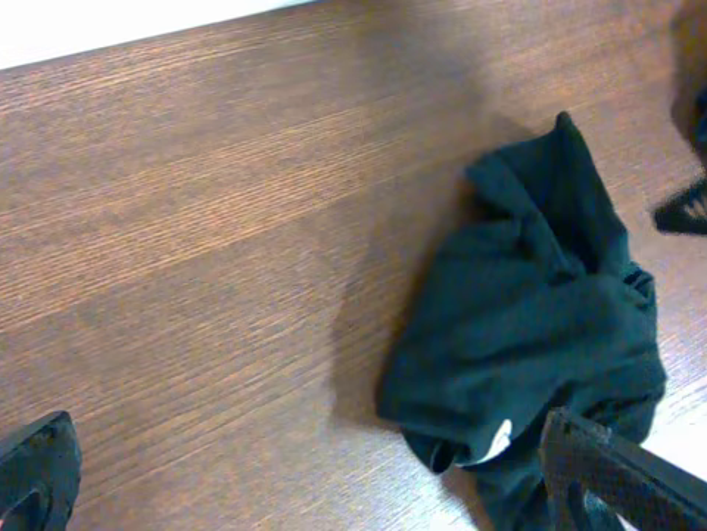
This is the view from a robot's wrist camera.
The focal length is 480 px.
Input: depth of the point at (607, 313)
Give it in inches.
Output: Somewhere near 12.0 in.
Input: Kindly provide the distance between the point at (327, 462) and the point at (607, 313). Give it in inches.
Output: Approximately 7.7 in.
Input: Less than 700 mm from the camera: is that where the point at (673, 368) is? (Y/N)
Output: Y
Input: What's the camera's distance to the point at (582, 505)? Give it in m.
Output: 0.086 m from the camera.
